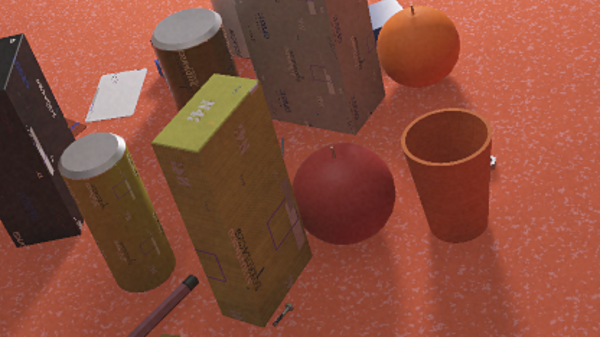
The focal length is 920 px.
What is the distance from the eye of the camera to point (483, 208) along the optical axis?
27.76 inches

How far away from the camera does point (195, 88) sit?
2.727 ft

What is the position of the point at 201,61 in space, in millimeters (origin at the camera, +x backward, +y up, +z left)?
(-815, 95, 87)

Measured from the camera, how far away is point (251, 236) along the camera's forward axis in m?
0.66

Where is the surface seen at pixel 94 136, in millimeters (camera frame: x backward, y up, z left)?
(-703, 25, 157)

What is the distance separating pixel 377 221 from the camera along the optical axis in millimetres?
710

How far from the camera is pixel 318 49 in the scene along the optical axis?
80.3 cm

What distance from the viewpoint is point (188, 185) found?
24.29 inches

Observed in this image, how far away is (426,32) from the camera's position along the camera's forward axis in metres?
0.84

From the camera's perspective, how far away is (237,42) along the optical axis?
97.5cm

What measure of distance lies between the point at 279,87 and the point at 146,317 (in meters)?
0.26
